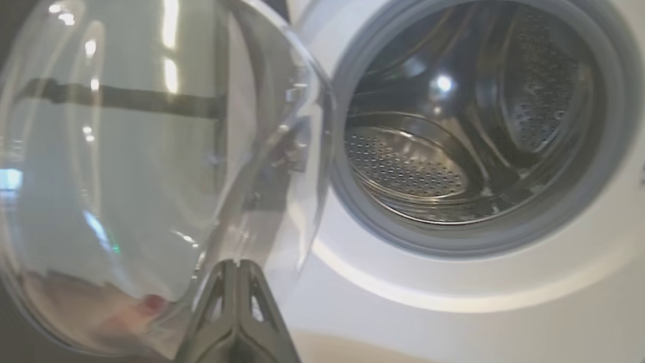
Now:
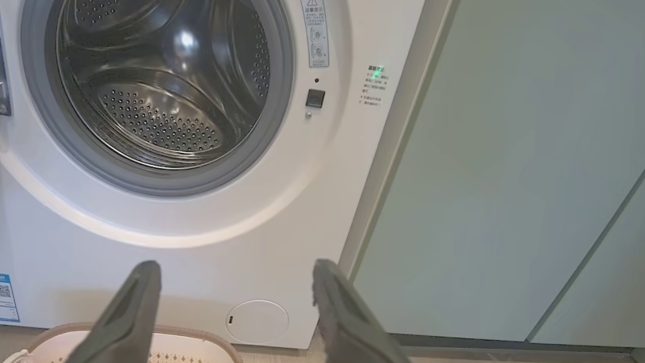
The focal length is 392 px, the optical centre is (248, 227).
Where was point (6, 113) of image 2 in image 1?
[301, 170]
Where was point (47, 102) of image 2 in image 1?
[338, 158]
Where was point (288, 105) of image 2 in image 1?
[619, 167]
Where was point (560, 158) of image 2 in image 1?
out of view
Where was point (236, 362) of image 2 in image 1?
out of view
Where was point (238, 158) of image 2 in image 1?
[537, 223]
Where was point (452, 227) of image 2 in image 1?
out of view
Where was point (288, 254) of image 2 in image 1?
[580, 336]
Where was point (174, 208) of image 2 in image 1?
[445, 268]
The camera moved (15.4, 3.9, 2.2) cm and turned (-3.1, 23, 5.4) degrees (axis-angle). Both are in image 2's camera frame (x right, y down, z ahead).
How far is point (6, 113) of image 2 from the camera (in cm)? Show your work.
Match in image 1: (301, 170)
Lens distortion: small
Without the rotation = (301, 170) rotated by (3.1, -23, -5.4) degrees = (134, 149)
Parallax in x = 134 - 6 = 128 px
Pixels from centre = 134 - 248 = -114 px
Depth = (focal length * move right - pixels from centre * move ahead) / parallax = (392 * 15.4 - (-114) * 2.2) / 128 = (6036.8 - (-250.8)) / 128 = 6287.6 / 128 = 49.1 cm
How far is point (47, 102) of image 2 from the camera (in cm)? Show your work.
Match in image 1: (338, 158)
Lens distortion: small
Without the rotation = (338, 158) rotated by (3.1, -23, -5.4) degrees = (171, 135)
Parallax in x = 171 - 47 = 124 px
Pixels from centre = 171 - 248 = -77 px
Depth = (focal length * move right - pixels from centre * move ahead) / parallax = (392 * 15.4 - (-77) * 2.2) / 124 = (6036.8 - (-169.4)) / 124 = 6206.2 / 124 = 50.0 cm
